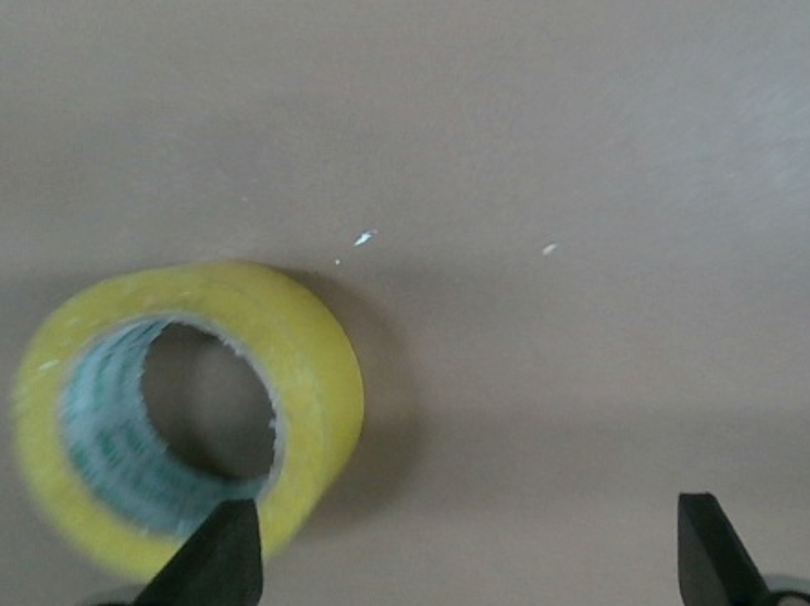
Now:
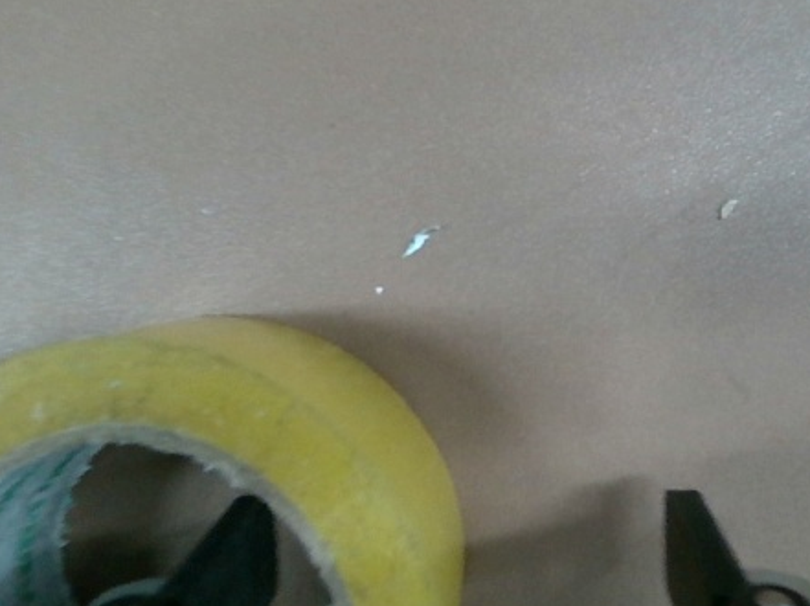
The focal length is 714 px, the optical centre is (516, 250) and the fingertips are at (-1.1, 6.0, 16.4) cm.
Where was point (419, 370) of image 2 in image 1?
[354, 312]
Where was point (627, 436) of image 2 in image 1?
[467, 372]
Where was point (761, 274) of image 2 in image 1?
[560, 291]
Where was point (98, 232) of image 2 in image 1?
[183, 201]
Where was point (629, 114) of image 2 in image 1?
[499, 184]
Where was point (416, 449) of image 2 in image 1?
[340, 355]
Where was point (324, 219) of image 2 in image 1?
[312, 215]
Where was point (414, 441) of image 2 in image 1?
[340, 350]
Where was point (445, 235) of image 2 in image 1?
[380, 237]
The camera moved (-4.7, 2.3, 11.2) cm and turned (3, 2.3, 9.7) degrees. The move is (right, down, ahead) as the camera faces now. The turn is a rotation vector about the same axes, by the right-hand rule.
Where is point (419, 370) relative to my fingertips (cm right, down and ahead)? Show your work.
Same point in image 1: (354, 312)
Lens distortion: small
Without the rotation = (354, 312) rotated by (-3, -2.3, -9.7) degrees = (339, 380)
Shift in x = 339 - 419 = -80 px
Pixels from centre = 339 - 516 = -177 px
Depth = (focal length * move right - pixels from centre * move ahead) / shift = (714 * (-4.7) - (-177) * 11.2) / (-80) = (-3355.8 - (-1982.4)) / (-80) = -1373.4 / (-80) = 17.2 cm
Right of the camera = (x - centre x) * depth / focal length = (419 - 516) * 17.2 / 714 = -2.3 cm
Down from the camera = (y - centre y) * depth / focal length = (370 - 250) * 17.2 / 714 = 2.9 cm
From the fingertips = (right, down, depth) - fingertips = (-2.3, 2.9, 17.2) - (-1.1, 6.0, 16.4) = (-1.2, -3.1, 0.8) cm
Would closing now pinch that exact spot? no
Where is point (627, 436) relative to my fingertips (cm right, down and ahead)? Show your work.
Same point in image 1: (467, 372)
Lens distortion: small
Without the rotation = (467, 372) rotated by (-3, -2.3, -9.7) degrees = (462, 420)
Shift in x = 462 - 627 = -165 px
Pixels from centre = 462 - 516 = -54 px
Depth = (focal length * move right - pixels from centre * move ahead) / shift = (714 * (-4.7) - (-54) * 11.2) / (-165) = (-3355.8 - (-604.8)) / (-165) = -2751 / (-165) = 16.7 cm
Right of the camera = (x - centre x) * depth / focal length = (627 - 516) * 16.7 / 714 = 2.6 cm
Down from the camera = (y - centre y) * depth / focal length = (436 - 250) * 16.7 / 714 = 4.4 cm
From the fingertips = (right, down, depth) - fingertips = (2.6, 4.4, 16.7) - (-1.1, 6.0, 16.4) = (3.7, -1.6, 0.3) cm
Would closing now pinch that exact spot? maybe
